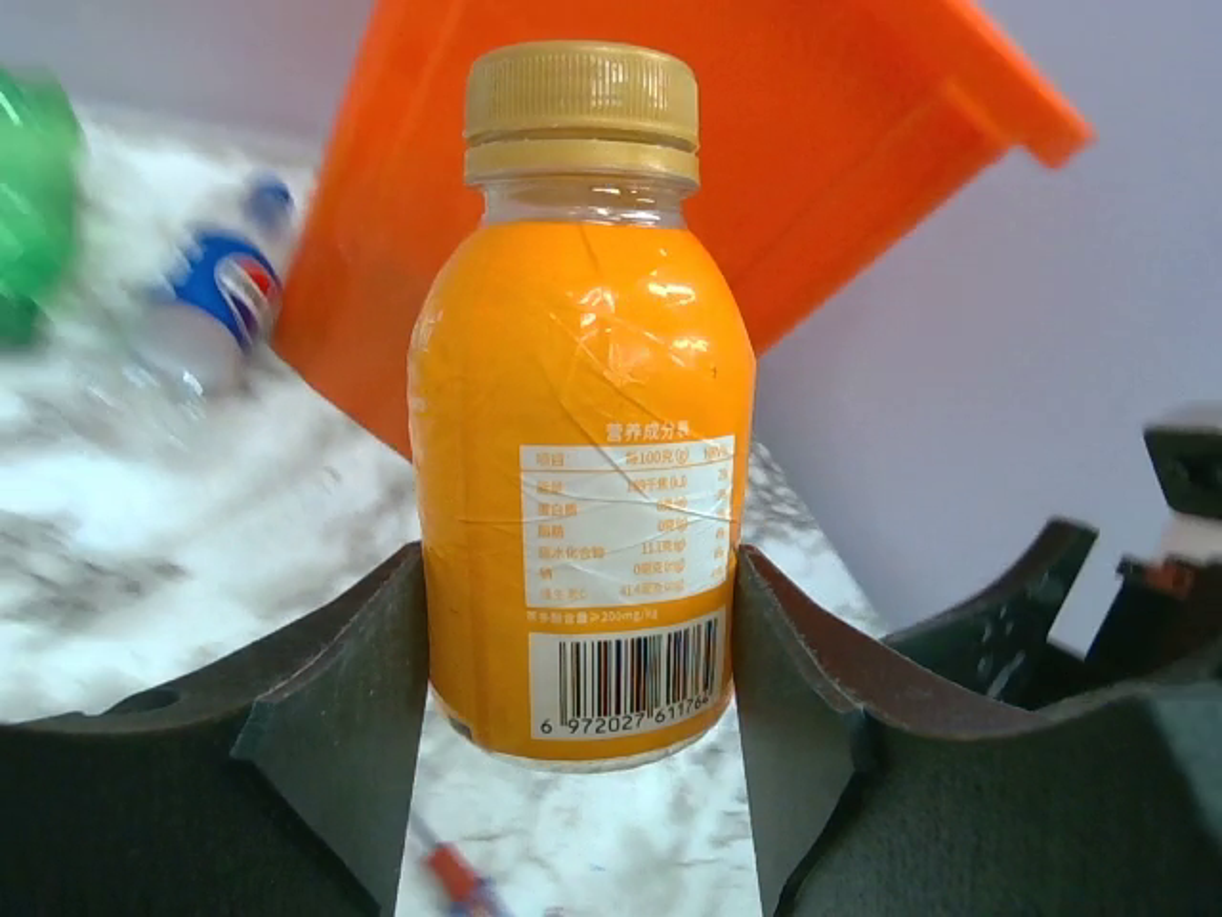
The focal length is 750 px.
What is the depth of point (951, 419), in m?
0.693
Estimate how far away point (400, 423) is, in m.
0.478
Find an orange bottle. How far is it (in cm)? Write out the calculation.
Pixel: (583, 362)
Edge pixels: (581, 42), (581, 768)
Size in pixels = 768 − 42 = 726 px
Physical size ≈ 11.1 cm
Depth = focal length × physical size ÷ size in pixels = 750 × 11.1 ÷ 726 = 11.5 cm
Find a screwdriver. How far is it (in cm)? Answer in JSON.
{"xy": [461, 879], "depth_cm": 35.2}
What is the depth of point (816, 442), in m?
0.780
